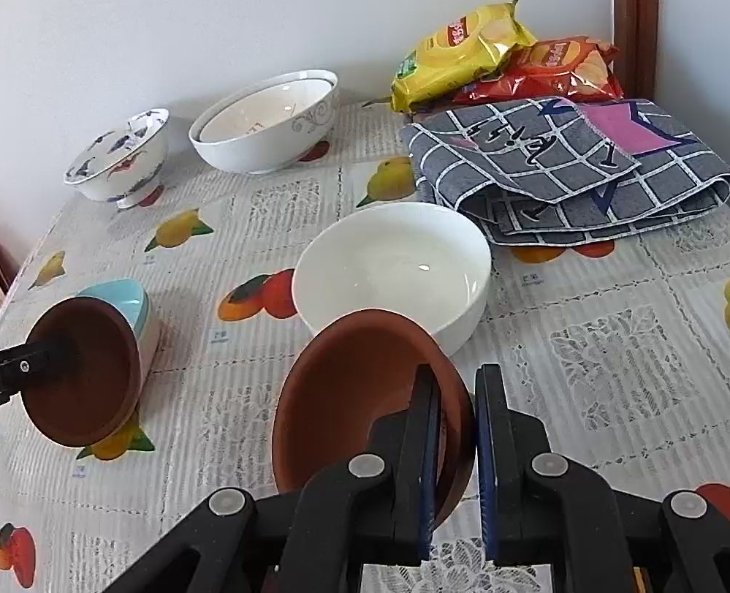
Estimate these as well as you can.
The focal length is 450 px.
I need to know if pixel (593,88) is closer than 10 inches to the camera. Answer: no
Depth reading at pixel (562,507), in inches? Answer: 2.6 inches
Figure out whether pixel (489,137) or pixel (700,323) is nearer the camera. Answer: pixel (700,323)
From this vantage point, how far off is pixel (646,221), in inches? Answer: 11.8 inches
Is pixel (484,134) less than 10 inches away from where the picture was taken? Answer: no
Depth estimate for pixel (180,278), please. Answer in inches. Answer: 16.7 inches
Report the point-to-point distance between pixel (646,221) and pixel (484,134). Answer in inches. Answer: 6.8 inches
